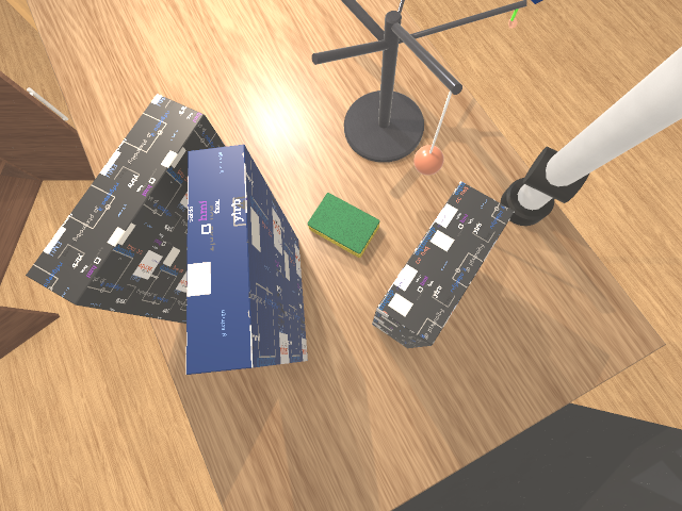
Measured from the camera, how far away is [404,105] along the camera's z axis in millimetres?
645

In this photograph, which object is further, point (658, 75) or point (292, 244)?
point (292, 244)

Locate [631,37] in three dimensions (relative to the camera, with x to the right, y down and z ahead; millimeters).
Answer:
(1136, -852, 1430)

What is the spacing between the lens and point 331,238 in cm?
57.7

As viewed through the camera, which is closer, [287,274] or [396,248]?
[287,274]

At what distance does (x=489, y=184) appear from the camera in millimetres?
612

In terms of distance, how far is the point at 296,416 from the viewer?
1.758ft

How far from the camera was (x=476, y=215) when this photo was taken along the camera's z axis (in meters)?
0.38

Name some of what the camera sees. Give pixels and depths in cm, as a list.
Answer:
- sponge [343, 225]: 57.8 cm
- box [132, 221]: 32.1 cm

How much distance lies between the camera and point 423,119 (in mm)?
638

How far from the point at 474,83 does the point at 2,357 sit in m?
1.96

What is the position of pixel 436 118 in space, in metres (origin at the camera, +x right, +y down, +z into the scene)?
(0.170, -0.244, 0.650)

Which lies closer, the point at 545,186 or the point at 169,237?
the point at 169,237

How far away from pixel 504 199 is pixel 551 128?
100.2 cm

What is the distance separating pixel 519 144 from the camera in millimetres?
1340

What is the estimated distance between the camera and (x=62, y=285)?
30.8 cm

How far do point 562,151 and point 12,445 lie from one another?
5.498ft

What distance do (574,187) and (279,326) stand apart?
16.00 inches
